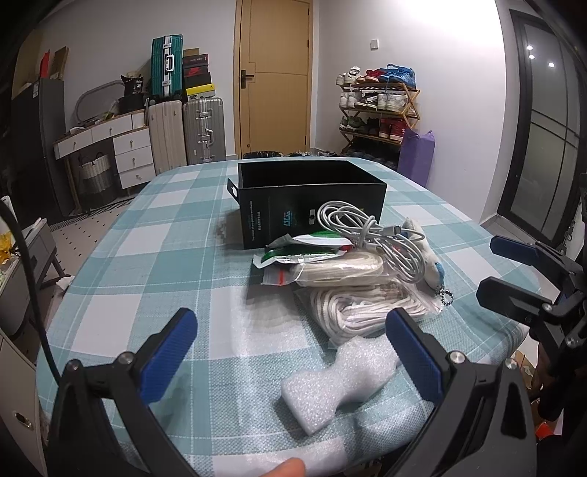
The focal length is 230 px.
Input: Nearer to camera: the surface at (295,76), or the surface at (397,94)? Use a full sentence.
Output: Between the surface at (295,76) and the surface at (397,94), the one that comes first in depth is the surface at (397,94).
Input: Distance of the open black box at (312,200) from the lens? No need to be exact. Use a full sentence.
Output: Seen from the camera, the open black box at (312,200) lies at a depth of 10 inches.
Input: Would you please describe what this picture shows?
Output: An open gripper reaches over a table with a checked cloth, on which sit a black box, a coiled cable, some packets and a white object, in a room with suitcases, a wooden door and a shoe rack.
Input: What's the distance to the green-and-white packet at (305,250) from the camera position? No need to be exact. Use a full sentence.
Output: The green-and-white packet at (305,250) appears at a camera distance of 8 inches.
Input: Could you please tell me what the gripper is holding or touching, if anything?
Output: Nothing; its jaws are open.
